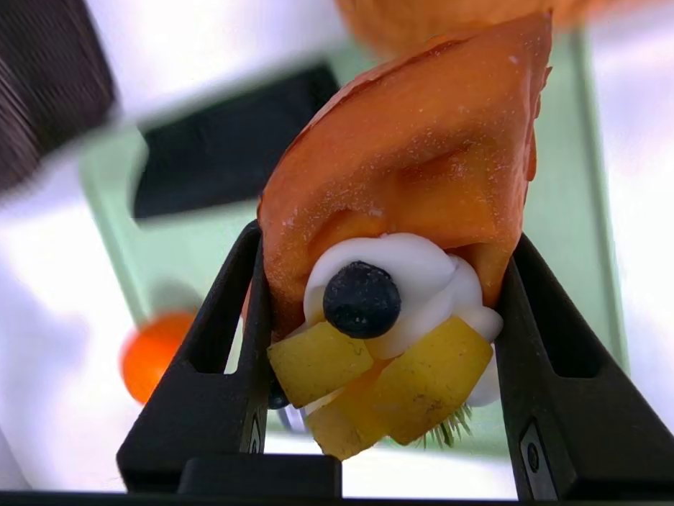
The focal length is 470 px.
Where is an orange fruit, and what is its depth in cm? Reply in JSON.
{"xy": [150, 348], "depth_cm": 34.7}
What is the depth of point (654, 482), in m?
0.07
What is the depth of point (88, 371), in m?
0.52
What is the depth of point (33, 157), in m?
0.29
